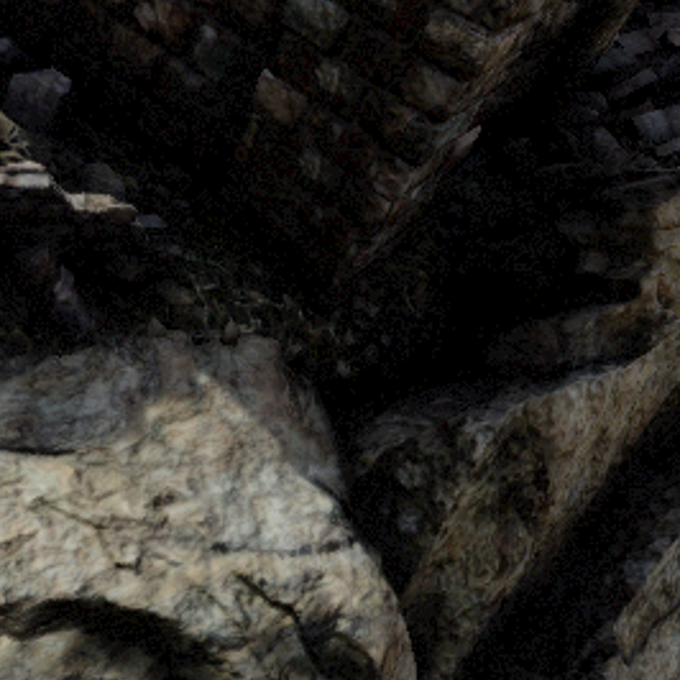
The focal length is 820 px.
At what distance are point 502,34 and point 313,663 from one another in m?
4.03

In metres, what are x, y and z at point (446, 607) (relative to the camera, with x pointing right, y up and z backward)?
(0.68, -1.93, -6.43)

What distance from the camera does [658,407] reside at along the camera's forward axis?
8.69 meters

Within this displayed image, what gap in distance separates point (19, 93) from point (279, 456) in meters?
3.45

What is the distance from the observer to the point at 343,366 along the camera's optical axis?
21.9 feet

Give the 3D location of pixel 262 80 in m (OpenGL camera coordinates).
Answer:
(-0.61, 1.94, -5.99)

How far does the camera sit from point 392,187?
597cm

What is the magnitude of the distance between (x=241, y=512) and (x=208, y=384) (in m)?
1.01

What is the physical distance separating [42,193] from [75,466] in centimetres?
174

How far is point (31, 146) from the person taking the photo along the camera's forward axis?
590 cm

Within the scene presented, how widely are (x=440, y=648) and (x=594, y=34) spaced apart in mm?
6569

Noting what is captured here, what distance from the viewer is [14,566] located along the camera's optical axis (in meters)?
4.21

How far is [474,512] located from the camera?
6265 mm

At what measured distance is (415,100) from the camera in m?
5.61

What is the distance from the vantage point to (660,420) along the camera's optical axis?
9008 mm

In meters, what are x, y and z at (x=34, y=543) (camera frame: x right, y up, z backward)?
(-1.70, -1.12, -4.33)

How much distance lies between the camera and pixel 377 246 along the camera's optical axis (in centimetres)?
657
